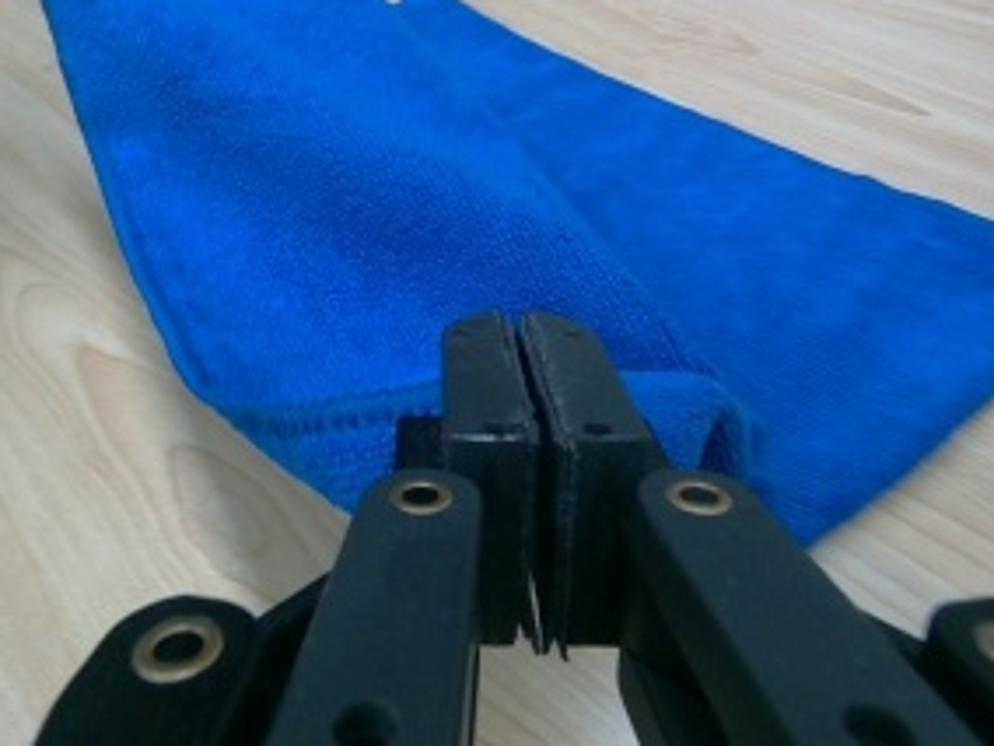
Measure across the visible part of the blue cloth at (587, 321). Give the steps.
True span ≈ 25.0 cm
Edges: (87, 138), (929, 447)
Apparent span = √((929 - 87)² + (447 - 138)²) = 897 px
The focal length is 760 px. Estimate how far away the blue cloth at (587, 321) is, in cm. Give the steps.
Distance from the camera = focal length × true span / apparent span = 760 × 25.0 / 897 = 21.2 cm
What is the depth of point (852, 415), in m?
0.201
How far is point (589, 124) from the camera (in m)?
0.296
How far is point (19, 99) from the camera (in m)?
0.354
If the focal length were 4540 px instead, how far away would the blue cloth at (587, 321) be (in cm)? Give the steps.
Distance from the camera = focal length × true span / apparent span = 4540 × 25.0 / 897 = 126.5 cm
